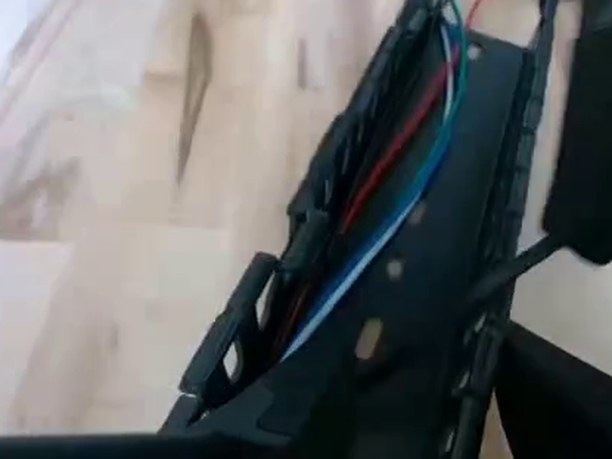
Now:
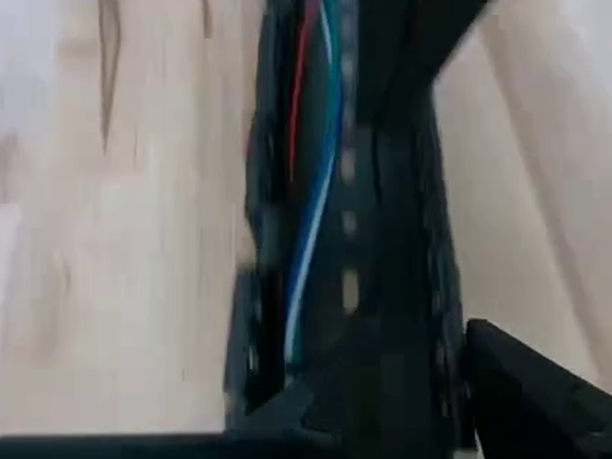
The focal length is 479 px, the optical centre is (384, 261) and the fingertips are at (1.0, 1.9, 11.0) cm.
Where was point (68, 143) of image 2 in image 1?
[136, 182]
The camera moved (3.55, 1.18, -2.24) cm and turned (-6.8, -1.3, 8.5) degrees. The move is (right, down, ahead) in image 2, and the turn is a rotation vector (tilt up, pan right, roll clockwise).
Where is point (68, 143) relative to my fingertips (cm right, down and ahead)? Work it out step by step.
Match in image 1: (136, 182)
Lens distortion: small
With the camera's turn undone = (136, 182) rotated by (6.8, 1.3, -8.5) degrees = (131, 161)
Shift in x = 131 - 68 = 63 px
Pixels from centre = 131 - 384 = -253 px
Depth = (focal length * move right - pixels from centre * move ahead) / shift = (479 * 3.55 - (-253) * (-2.24)) / 63 = (1700.45 - 566.72) / 63 = 1133.73 / 63 = 18.0 cm
Right of the camera ~ -12.1 cm
Down from the camera ~ -4.5 cm
From the fingertips = (right, down, depth) - fingertips = (-12.1, -4.5, 18.0) - (1.0, 1.9, 11.0) = (-13.1, -6.4, 7.0) cm
If I closed now, would that point be between the fingertips? no
